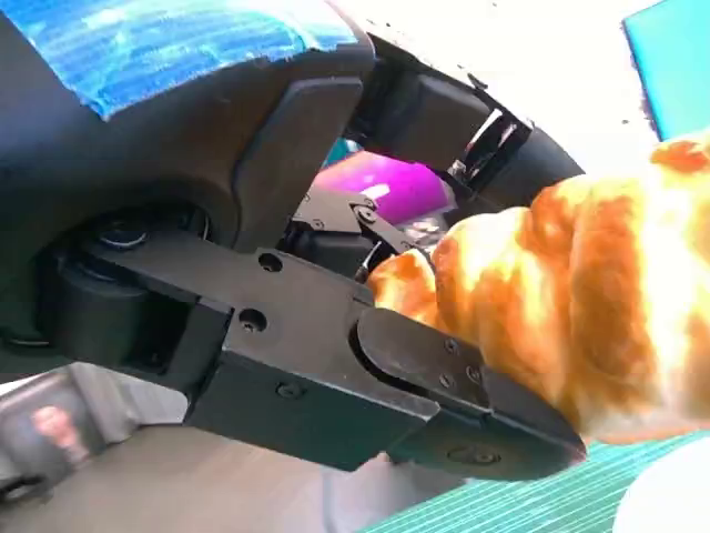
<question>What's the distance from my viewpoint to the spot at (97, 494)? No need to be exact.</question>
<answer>82 inches</answer>
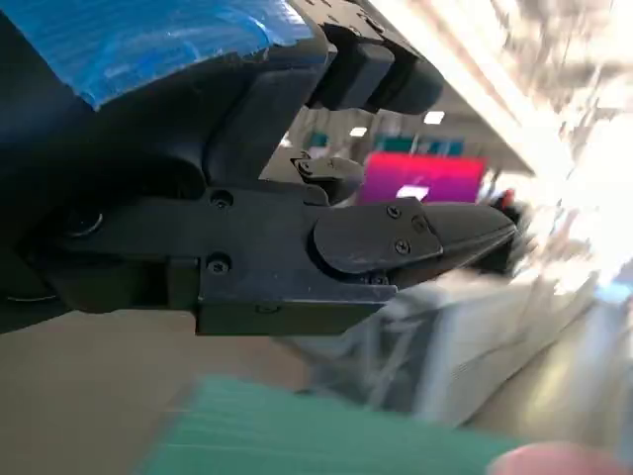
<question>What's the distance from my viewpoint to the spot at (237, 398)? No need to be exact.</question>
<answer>17 inches</answer>
